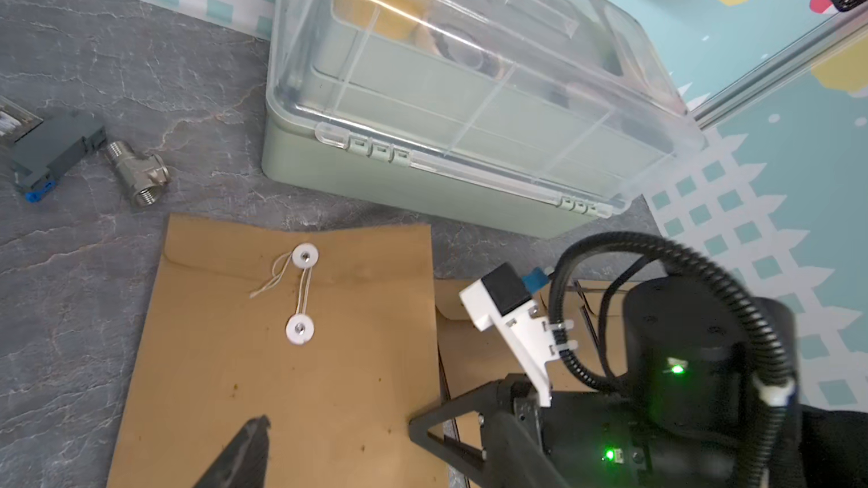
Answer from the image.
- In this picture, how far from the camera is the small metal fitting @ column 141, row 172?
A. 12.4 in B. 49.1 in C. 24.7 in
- A. 12.4 in
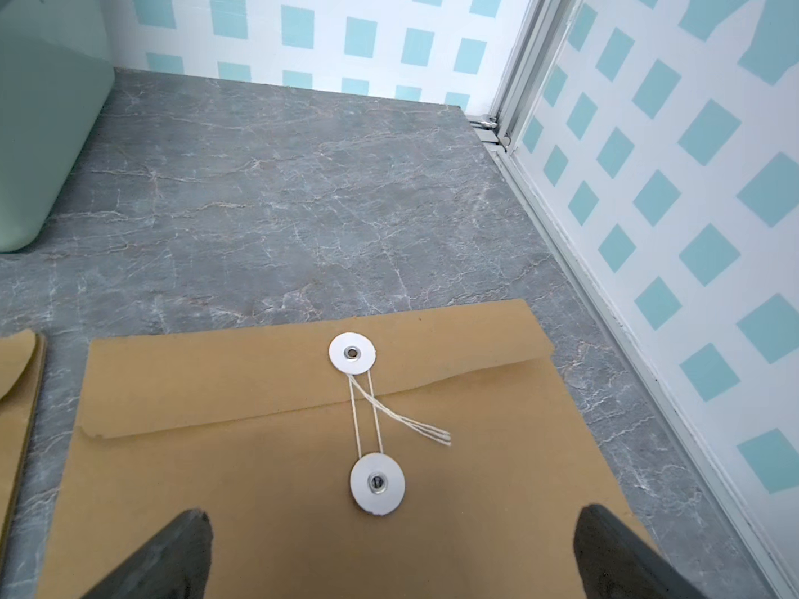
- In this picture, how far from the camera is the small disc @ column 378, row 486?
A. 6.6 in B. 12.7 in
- A. 6.6 in
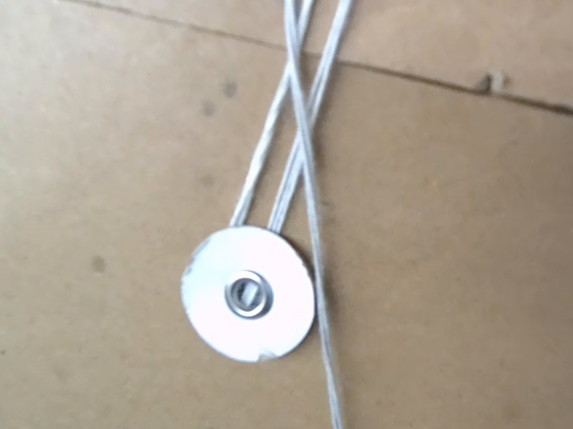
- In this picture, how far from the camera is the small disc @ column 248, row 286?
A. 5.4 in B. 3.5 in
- B. 3.5 in
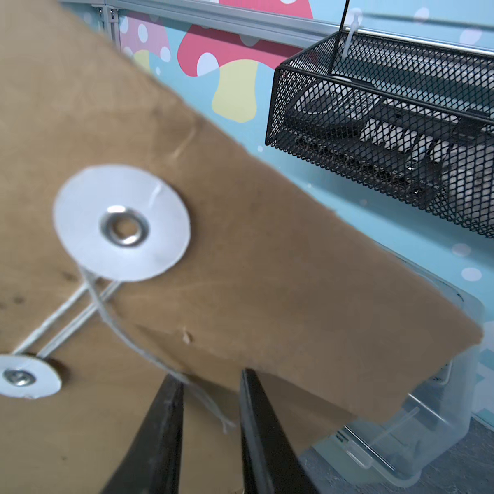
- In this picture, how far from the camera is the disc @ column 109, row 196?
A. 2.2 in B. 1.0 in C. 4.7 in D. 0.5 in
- A. 2.2 in
